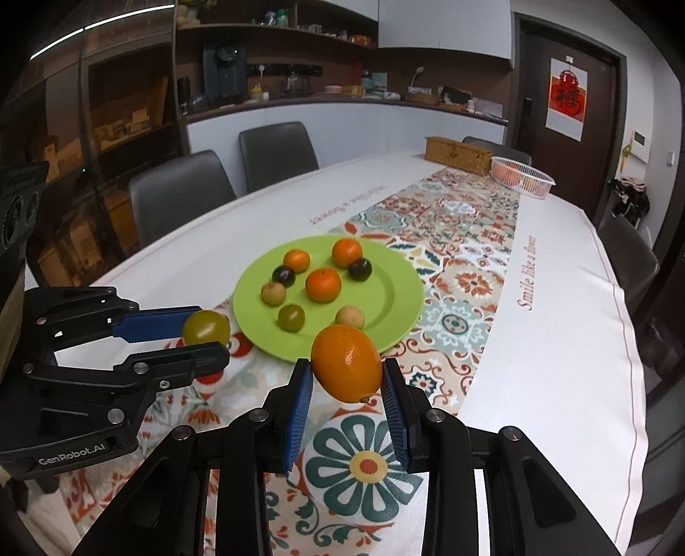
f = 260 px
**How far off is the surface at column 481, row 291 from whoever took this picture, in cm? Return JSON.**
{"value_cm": 32.3}

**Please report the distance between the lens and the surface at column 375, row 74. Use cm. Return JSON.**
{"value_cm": 172.3}

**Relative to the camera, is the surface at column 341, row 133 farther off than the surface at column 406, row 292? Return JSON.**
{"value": true}

